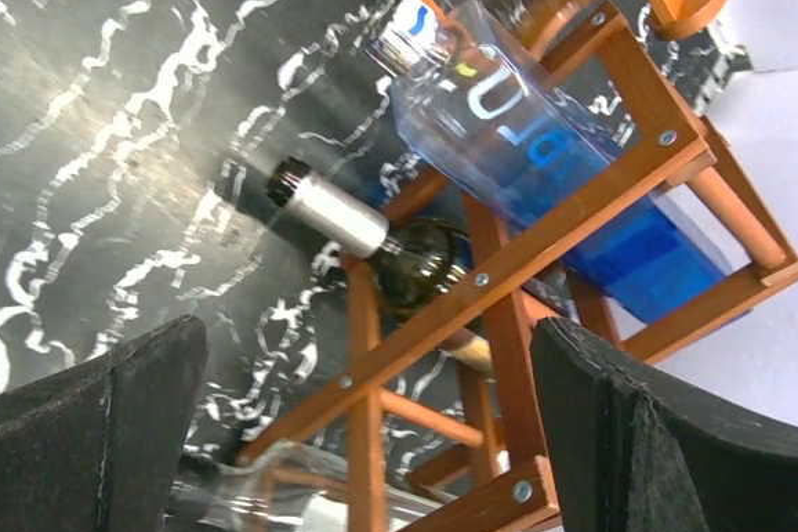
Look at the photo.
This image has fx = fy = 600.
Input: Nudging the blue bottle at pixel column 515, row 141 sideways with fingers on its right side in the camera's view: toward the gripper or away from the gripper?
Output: toward the gripper
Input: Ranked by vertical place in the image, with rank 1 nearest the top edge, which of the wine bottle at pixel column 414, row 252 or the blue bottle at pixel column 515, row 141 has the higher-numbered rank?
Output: the wine bottle
